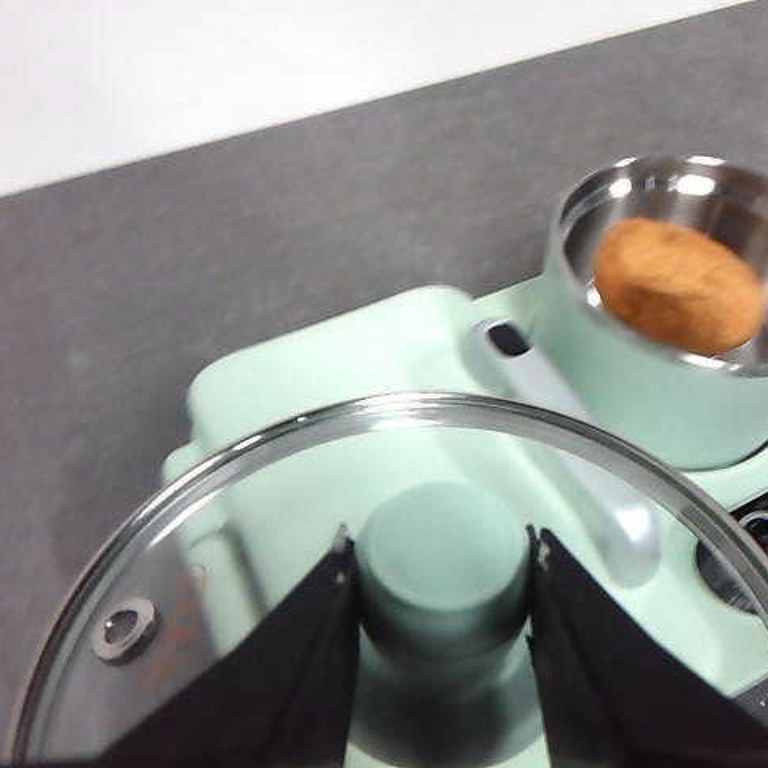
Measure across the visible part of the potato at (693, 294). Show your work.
Physical size ~ 9.3 cm
Opposite edges: (596, 246), (758, 327)
Size in pixels = sqrt((758 - 596)**2 + (327 - 246)**2) = 181 px
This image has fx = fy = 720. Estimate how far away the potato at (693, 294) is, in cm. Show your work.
Depth = focal length * physical size / size in pixels = 720 * 9.3 / 181 = 37.0 cm
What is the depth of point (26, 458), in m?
0.437
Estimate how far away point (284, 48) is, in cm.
61.5
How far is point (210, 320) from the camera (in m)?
0.513
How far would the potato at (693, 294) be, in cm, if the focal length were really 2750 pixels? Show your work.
Depth = focal length * physical size / size in pixels = 2750 * 9.3 / 181 = 141.3 cm
